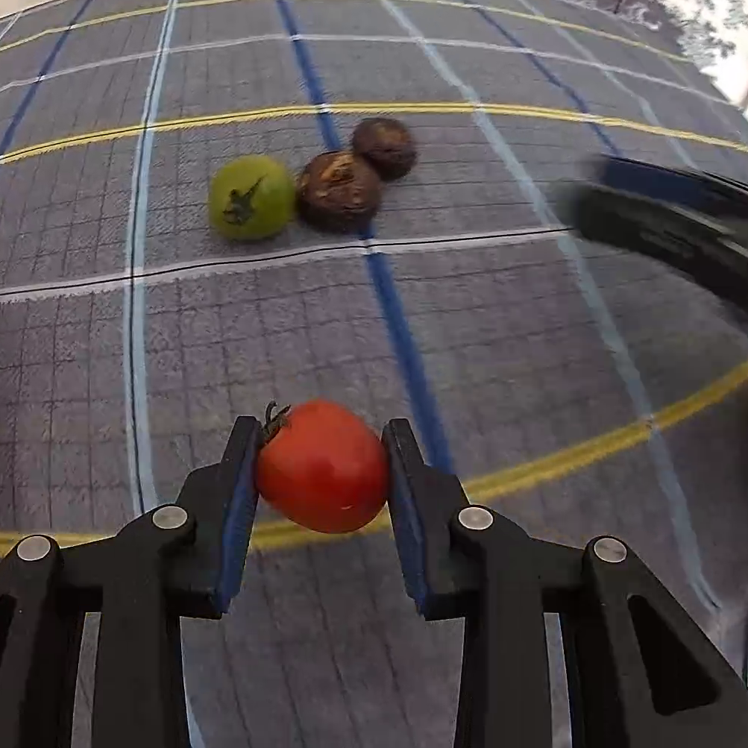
Is the green tomato located at (253, 195) too wide for a 70 mm grip? True or false? False
Relative to the red fruit located at (324, 467), is the green tomato located at (253, 195) farther from or closer to the camera? Farther
Image question: is the green tomato located at (253, 195) up or down from the red fruit located at (324, 467)? Up
Which way does the green tomato located at (253, 195) need to move, left or right, to be horizontally centred in the photo? Right
